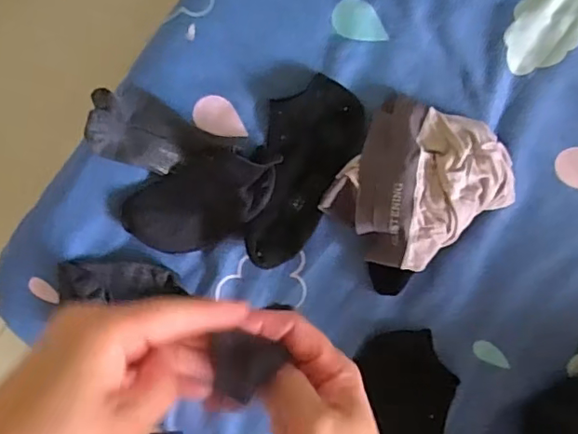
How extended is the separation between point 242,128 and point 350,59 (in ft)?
0.450

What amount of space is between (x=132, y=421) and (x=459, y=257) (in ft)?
1.424

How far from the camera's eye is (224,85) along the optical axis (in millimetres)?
622

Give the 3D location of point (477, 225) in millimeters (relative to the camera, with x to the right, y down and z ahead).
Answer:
(198, 9, 594)

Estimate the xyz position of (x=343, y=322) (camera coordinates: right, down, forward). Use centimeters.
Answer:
(5.8, 11.1, 59.2)

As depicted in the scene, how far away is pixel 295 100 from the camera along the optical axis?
1.945ft

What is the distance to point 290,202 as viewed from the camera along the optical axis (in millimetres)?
602

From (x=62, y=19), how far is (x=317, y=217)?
130.1 centimetres

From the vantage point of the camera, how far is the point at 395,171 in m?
0.560

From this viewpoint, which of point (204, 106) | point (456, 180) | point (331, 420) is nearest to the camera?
point (331, 420)

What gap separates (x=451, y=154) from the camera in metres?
0.555

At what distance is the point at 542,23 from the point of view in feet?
1.937

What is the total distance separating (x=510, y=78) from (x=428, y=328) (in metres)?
0.277

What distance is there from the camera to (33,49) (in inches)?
61.75

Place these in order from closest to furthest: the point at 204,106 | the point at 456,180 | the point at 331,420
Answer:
the point at 331,420
the point at 456,180
the point at 204,106

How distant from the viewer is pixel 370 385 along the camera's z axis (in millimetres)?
590

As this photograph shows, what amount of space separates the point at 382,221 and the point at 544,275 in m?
0.184

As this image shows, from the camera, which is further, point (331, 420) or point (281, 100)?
point (281, 100)

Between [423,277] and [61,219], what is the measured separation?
0.393 meters

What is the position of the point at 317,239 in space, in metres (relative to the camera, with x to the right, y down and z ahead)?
(0.031, 0.024, 0.599)

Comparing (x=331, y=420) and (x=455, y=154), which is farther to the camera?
(x=455, y=154)

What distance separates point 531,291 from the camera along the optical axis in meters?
0.590

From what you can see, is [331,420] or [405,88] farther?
[405,88]
